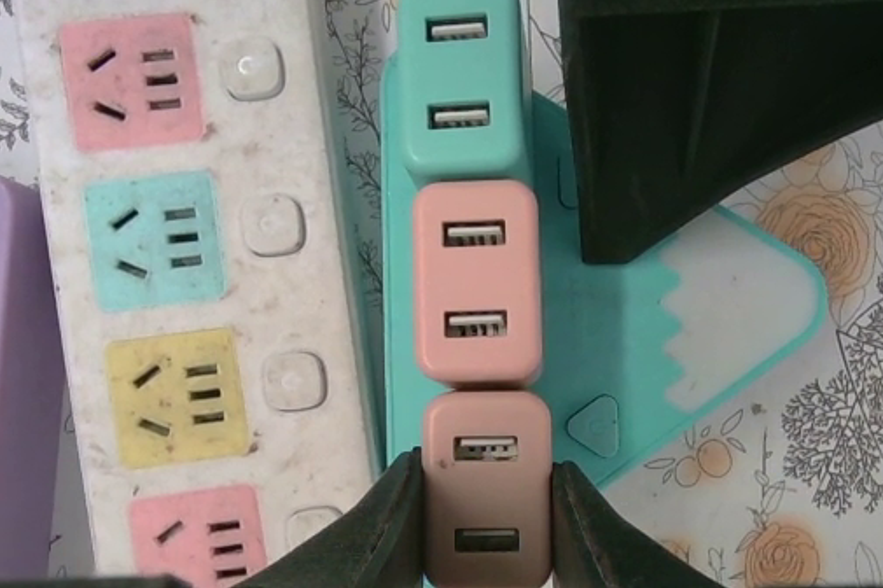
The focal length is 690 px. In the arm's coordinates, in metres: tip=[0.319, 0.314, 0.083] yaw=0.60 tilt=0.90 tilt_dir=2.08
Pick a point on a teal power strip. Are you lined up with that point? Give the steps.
Teal power strip: pixel (654, 340)
Spot straight below the gripper: (492, 474)
Error right in the picture ≈ 0.044 m
Error up in the picture ≈ 0.032 m
Picture right, in the arm's axes = (cos(yaw), sin(yaw)) = (cos(0.60), sin(0.60)) = (0.825, 0.565)
Picture up, in the arm's axes = (-sin(yaw), cos(yaw)) = (-0.565, 0.825)
Move = error right · picture right + error up · picture up = 0.044 · (0.825, 0.565) + 0.032 · (-0.565, 0.825) = (0.018, 0.051) m
Target = tip + move = (0.319, 0.314) + (0.018, 0.051) = (0.337, 0.365) m
Length of the move = √(0.018² + 0.051²) = 0.054 m
Lined up (within 0.02 m)? 0.054 ≥ 0.02, so no
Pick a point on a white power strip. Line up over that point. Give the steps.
White power strip: pixel (210, 301)
Spot straight below the gripper: (492, 474)
Error right in the picture ≈ -0.072 m
Error up in the picture ≈ 0.042 m
Picture right, in the arm's axes = (cos(yaw), sin(yaw)) = (cos(0.60), sin(0.60)) = (0.825, 0.565)
Picture up, in the arm's axes = (-sin(yaw), cos(yaw)) = (-0.565, 0.825)
Move = error right · picture right + error up · picture up = -0.072 · (0.825, 0.565) + 0.042 · (-0.565, 0.825) = (-0.083, -0.006) m
Target = tip + move = (0.319, 0.314) + (-0.083, -0.006) = (0.236, 0.308) m
Length of the move = √((-0.083)² + (-0.006)²) = 0.083 m
Already lined up (within 0.02 m)? 0.083 ≥ 0.02, so no
